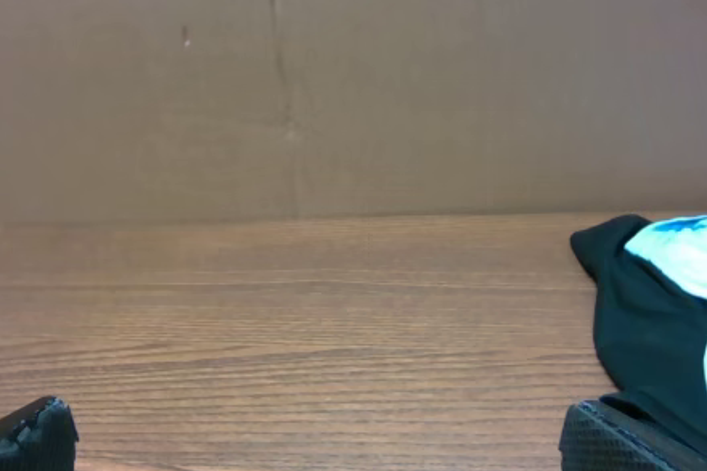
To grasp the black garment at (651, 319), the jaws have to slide right.
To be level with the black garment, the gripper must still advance 10 inches.
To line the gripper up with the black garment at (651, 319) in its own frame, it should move 10 inches to the right and 6 inches down.
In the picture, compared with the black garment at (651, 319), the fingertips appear lower.
